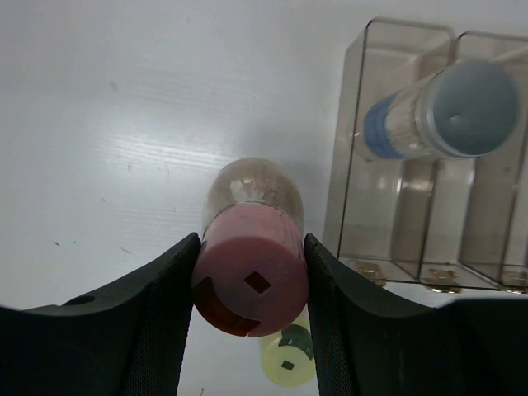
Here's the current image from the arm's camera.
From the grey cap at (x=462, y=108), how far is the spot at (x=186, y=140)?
24.3 centimetres

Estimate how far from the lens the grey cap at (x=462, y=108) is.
19.0 centimetres

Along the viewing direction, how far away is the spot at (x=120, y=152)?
33.1 centimetres

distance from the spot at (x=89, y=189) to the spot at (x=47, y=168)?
4.7 centimetres

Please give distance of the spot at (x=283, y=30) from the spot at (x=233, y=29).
5.1 centimetres

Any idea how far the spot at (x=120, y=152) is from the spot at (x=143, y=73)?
8.2 centimetres

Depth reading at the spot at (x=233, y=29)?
32.2 centimetres

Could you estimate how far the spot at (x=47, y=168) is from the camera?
33.0 centimetres

